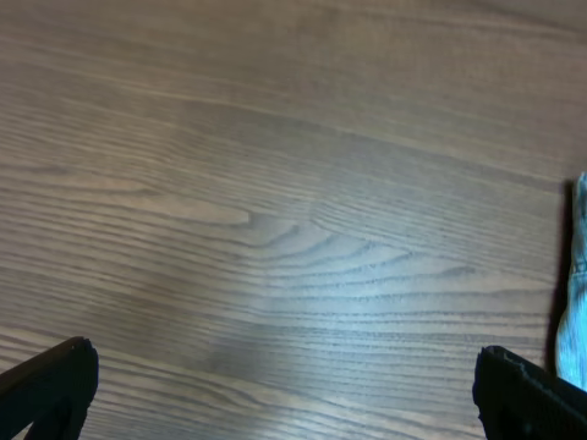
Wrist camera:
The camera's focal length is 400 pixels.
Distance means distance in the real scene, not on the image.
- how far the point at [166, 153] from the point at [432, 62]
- Approx. 25.0 centimeters
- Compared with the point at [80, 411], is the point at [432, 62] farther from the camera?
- Yes
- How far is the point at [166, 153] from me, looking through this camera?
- Approx. 31.7 centimeters
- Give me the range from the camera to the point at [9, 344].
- Approx. 27.4 centimeters
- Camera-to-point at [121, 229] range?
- Approx. 30.0 centimeters
